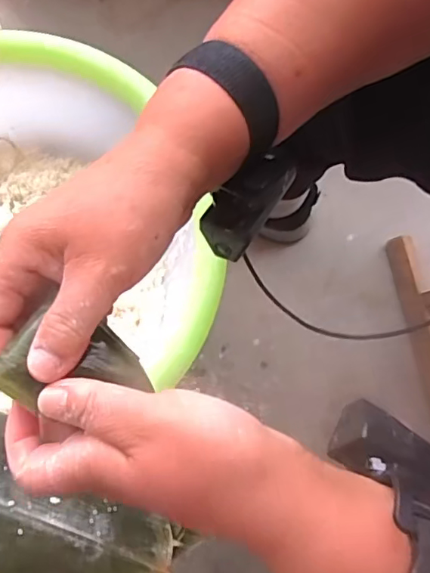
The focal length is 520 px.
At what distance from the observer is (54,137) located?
1.745 ft

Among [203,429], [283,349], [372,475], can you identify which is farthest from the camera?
[283,349]

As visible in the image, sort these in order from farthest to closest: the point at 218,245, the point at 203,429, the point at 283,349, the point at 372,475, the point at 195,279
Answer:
1. the point at 283,349
2. the point at 195,279
3. the point at 218,245
4. the point at 372,475
5. the point at 203,429

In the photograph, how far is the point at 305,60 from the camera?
26.2 cm

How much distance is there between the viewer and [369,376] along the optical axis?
0.796m

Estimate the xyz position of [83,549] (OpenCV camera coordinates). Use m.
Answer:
(-0.093, 0.184, 0.358)

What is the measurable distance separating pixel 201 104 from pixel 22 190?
0.325m

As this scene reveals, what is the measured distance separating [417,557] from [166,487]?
0.100 m

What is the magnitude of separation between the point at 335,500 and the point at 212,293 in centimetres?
21.3

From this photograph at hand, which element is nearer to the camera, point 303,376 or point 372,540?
point 372,540

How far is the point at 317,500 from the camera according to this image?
0.708ft

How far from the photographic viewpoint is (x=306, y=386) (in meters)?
0.783

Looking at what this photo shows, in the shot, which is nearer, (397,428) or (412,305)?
(397,428)

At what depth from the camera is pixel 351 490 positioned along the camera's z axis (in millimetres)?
228

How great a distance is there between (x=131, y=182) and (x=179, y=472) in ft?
0.415

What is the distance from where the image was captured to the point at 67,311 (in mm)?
225

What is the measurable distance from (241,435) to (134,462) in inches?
1.75

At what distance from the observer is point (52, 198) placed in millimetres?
239

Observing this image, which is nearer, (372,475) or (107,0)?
(372,475)

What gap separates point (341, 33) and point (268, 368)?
0.559 m

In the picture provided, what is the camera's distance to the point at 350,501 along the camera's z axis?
22.2 centimetres

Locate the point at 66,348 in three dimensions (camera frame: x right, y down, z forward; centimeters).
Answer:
(-6.6, 2.7, 22.7)

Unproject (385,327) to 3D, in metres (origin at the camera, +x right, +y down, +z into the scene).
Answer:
(0.248, 0.061, 0.819)
